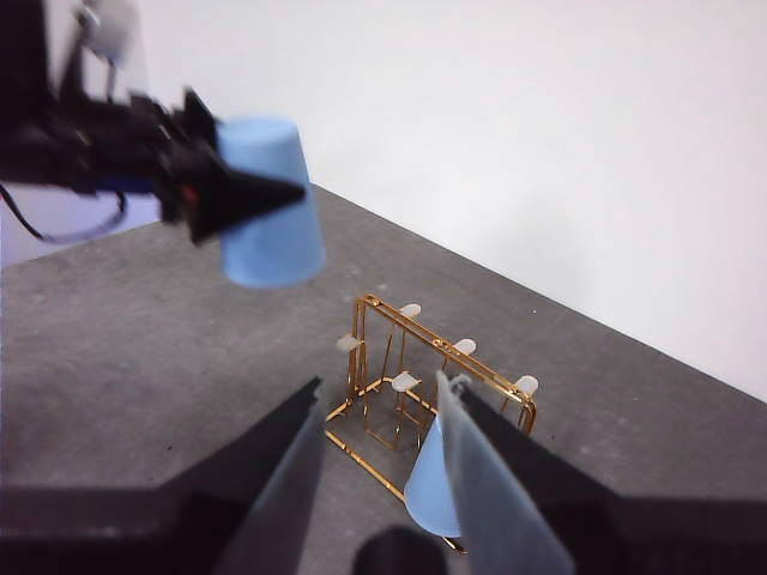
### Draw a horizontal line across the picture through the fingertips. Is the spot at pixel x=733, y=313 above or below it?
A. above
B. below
A. above

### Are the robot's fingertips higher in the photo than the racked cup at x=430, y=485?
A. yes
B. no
A. yes

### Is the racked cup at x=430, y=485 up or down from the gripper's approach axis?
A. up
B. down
B. down

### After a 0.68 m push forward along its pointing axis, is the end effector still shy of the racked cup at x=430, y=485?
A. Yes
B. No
B. No

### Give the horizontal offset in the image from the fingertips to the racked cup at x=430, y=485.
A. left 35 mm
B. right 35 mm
B. right 35 mm

